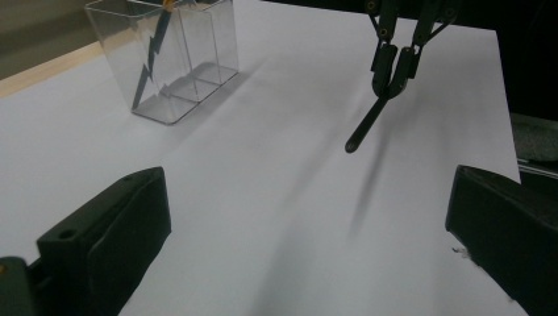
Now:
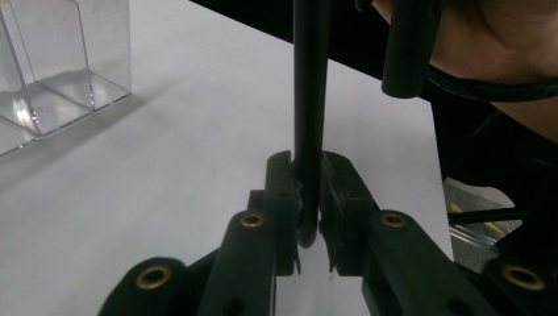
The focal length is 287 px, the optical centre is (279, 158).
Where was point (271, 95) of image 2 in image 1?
[339, 54]
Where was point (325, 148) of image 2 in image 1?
hidden
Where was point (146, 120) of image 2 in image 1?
[254, 86]
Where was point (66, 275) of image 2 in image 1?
[238, 166]
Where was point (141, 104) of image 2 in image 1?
[247, 77]
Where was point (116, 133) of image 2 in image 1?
[238, 96]
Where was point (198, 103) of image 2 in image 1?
[284, 69]
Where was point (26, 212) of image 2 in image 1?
[207, 140]
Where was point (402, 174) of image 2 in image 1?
[463, 92]
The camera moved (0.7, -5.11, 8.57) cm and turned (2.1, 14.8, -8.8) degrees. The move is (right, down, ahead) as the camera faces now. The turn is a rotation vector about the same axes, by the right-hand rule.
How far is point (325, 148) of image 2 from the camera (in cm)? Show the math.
Same point in image 1: hidden, so can't triangulate
Depth ≈ 27.5 cm
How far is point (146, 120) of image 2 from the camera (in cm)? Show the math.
Same point in image 1: (254, 86)
Lens distortion: small
Without the rotation = (254, 86) rotated by (-2.1, -14.8, 8.8) degrees = (188, 85)
Parallax in x = 188 - 146 = 42 px
Pixels from centre = 188 - 279 = -91 px
Depth = (focal length * move right - pixels from centre * move ahead) / parallax = (287 * 0.7 - (-91) * 8.57) / 42 = (200.9 - (-779.87)) / 42 = 980.77 / 42 = 23.4 cm
